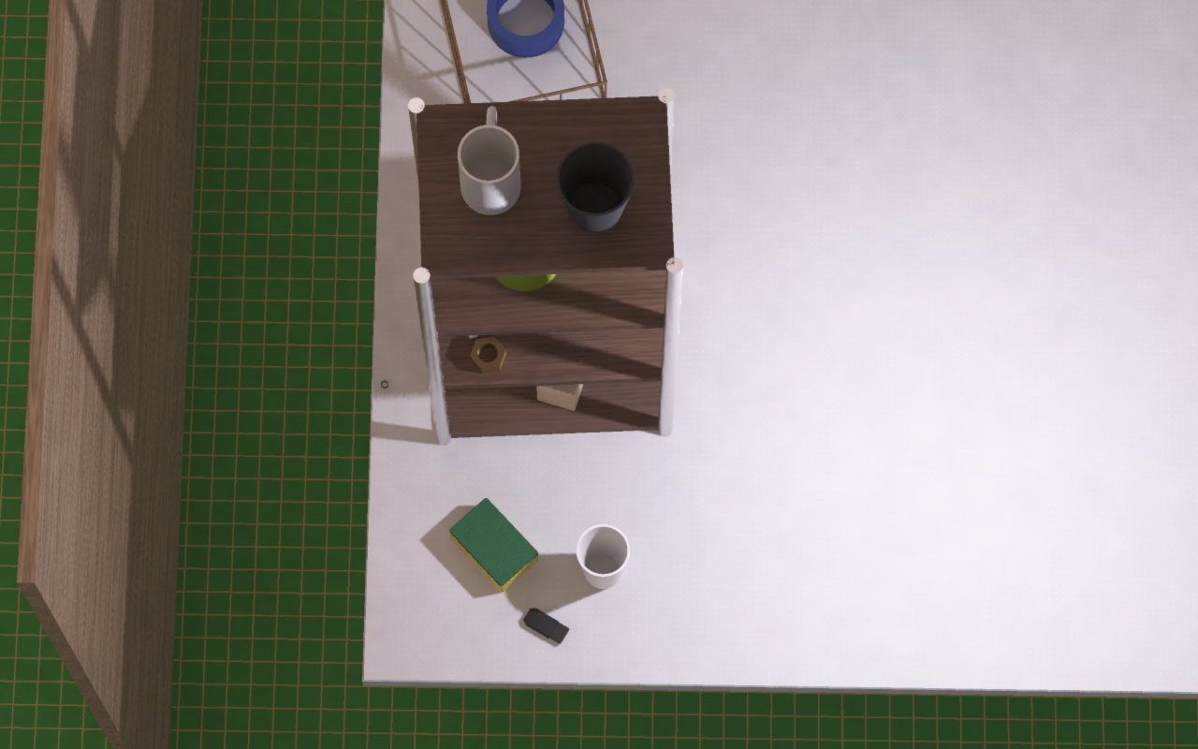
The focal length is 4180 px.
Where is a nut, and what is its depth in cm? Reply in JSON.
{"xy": [488, 345], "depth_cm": 508.7}
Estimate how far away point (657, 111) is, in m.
4.707
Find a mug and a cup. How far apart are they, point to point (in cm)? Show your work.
Mug: pixel (489, 168), depth: about 468.5 cm
Cup: pixel (595, 184), depth: about 467.9 cm
Difference in the image plane: about 12.0 cm
Depth difference = 468.5 - 467.9 = 0.6 cm
Straight-line distance = sqrt(difference in the image plane^2 + depth difference^2) = sqrt(12.0^2 + 0.6^2) = 12.0 cm
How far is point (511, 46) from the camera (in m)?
5.428
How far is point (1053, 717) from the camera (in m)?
6.167
